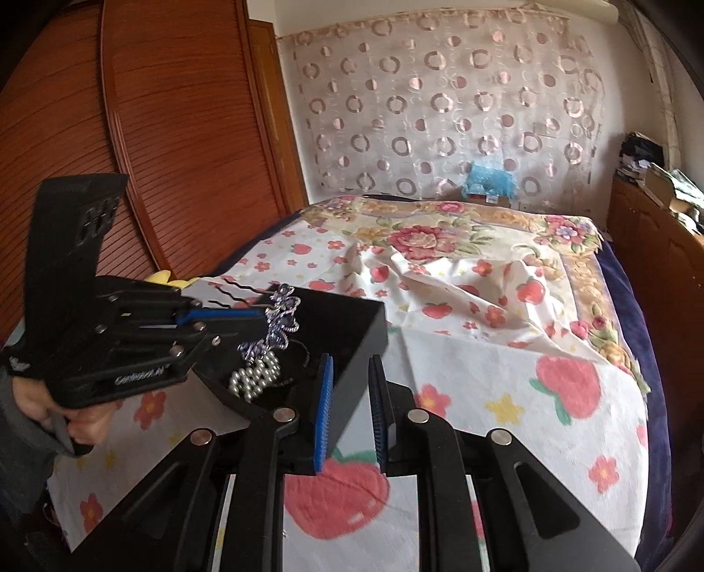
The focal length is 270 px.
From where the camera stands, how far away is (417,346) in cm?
25.7

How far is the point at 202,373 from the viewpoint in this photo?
0.671 ft

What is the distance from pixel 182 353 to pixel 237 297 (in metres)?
0.285

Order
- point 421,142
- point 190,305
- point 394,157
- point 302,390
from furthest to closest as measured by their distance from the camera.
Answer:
point 394,157 > point 421,142 > point 190,305 > point 302,390

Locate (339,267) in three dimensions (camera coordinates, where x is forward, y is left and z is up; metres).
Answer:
(0.928, 0.041, 0.101)

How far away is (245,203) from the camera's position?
3.601ft

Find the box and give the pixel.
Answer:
[361,334]

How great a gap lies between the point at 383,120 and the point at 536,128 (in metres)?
1.086

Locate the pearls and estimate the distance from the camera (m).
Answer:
[257, 378], 0.229 m

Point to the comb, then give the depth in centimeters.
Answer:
(281, 317), 18.6 centimeters

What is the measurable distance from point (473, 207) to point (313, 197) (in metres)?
1.567

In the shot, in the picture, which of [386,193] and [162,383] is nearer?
[162,383]

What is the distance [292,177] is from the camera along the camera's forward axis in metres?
2.063

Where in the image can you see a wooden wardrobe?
(132, 132)

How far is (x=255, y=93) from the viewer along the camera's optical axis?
94.5 centimetres

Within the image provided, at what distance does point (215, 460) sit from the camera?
0.199 ft

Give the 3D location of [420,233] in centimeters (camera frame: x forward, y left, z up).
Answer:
(104.8, -28.0, 25.3)

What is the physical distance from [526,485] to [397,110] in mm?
2053

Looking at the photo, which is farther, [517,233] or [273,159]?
[273,159]

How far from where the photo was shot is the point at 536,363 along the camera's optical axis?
0.683ft

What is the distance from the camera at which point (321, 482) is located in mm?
165
